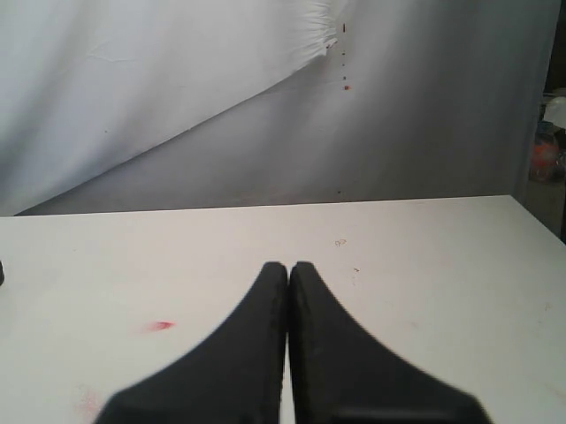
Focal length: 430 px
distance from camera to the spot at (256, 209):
0.686 m
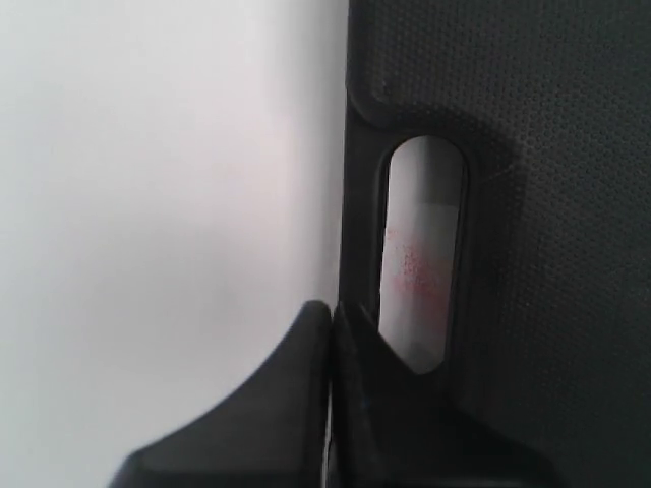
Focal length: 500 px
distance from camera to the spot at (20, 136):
0.213 m
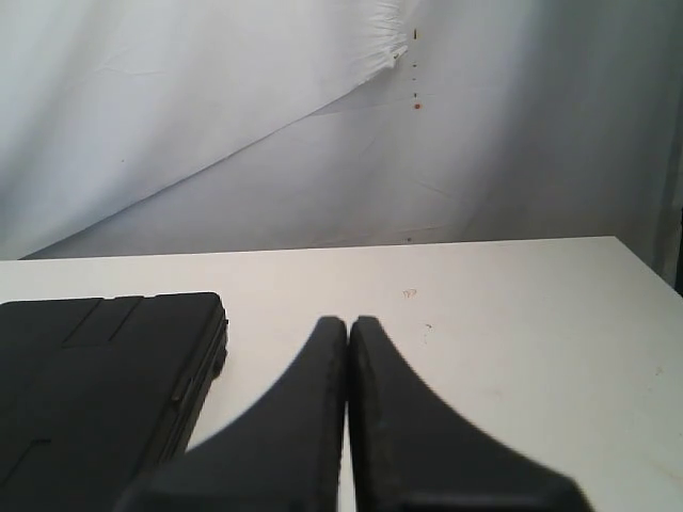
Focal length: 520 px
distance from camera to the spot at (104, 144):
0.875 m
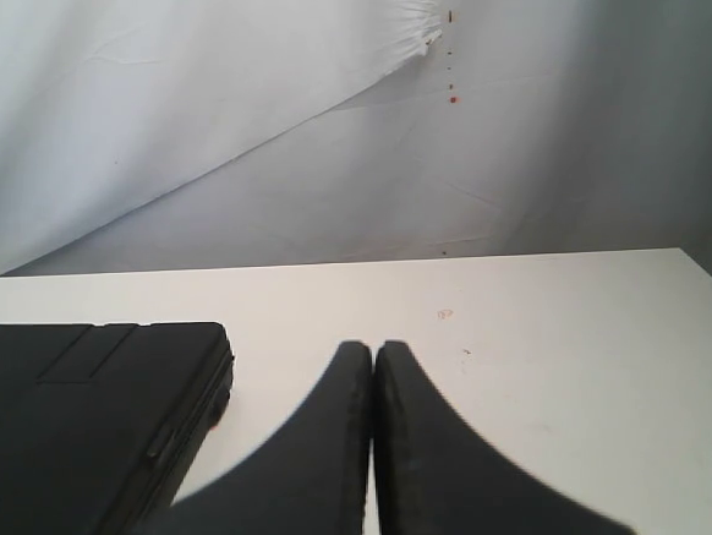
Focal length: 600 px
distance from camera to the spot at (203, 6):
0.807 m
